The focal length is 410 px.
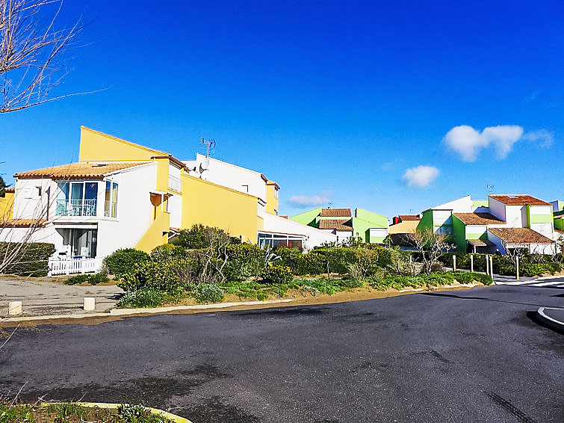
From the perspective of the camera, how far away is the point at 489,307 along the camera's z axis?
13719mm

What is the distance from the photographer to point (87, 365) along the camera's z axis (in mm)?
6383

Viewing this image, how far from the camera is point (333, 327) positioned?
9.85m

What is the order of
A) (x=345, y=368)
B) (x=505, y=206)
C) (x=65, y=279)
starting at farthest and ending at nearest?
1. (x=505, y=206)
2. (x=65, y=279)
3. (x=345, y=368)

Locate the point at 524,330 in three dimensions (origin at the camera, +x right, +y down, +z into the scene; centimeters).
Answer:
(583, 287, 982)

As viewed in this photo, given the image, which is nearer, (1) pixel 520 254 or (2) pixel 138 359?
(2) pixel 138 359

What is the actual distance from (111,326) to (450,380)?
738 centimetres

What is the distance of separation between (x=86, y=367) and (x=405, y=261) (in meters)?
21.7

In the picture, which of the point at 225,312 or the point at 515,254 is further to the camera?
the point at 515,254

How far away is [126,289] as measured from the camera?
44.6 ft

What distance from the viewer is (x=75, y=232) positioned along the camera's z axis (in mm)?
25156

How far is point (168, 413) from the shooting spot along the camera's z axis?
4.44 metres

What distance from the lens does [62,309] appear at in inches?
459

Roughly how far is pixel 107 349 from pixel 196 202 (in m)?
26.0

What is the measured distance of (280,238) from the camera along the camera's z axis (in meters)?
38.2

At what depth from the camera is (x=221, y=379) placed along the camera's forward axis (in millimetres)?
5891

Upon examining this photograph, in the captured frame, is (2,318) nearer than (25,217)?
No

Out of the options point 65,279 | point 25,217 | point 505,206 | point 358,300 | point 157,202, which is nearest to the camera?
point 25,217

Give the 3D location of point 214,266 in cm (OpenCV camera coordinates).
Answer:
(-274, 224, 1661)

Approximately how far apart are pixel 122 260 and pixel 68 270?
11.4 ft

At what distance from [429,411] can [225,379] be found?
2.78 m

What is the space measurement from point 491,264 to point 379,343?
2403 cm

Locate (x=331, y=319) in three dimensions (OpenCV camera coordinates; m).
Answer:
(1.33, 2.92, 11.02)
